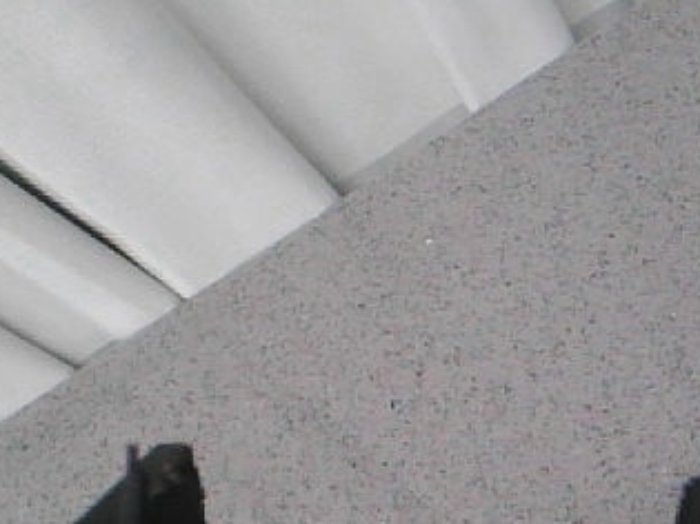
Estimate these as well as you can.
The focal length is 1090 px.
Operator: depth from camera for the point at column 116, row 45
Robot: I'd say 49.8 cm.
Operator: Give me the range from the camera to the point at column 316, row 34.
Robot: Around 55.8 cm.
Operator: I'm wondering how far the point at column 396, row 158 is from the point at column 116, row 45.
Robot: That's roughly 17.9 cm.
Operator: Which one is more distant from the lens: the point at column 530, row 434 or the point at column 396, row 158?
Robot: Farther: the point at column 396, row 158
